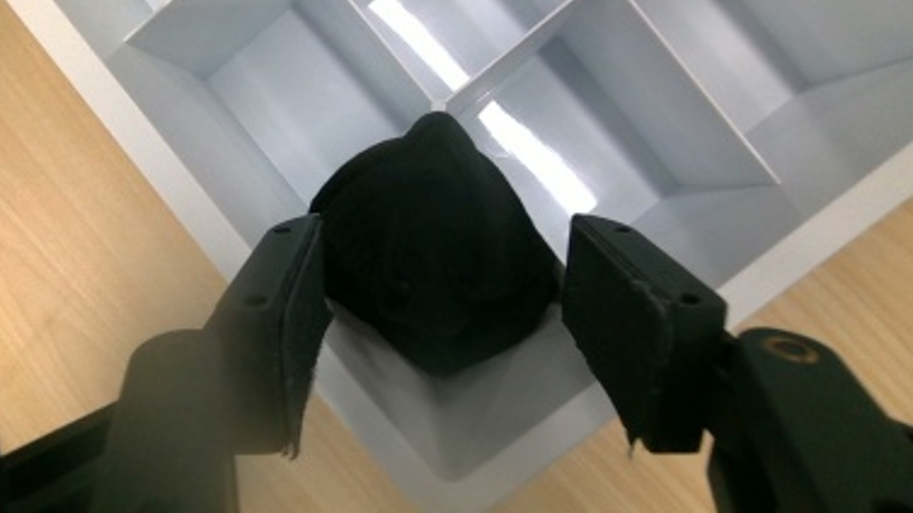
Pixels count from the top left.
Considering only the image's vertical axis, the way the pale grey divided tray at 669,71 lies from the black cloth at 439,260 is up.
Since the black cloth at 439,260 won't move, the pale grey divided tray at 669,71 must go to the left in the image to meet it.
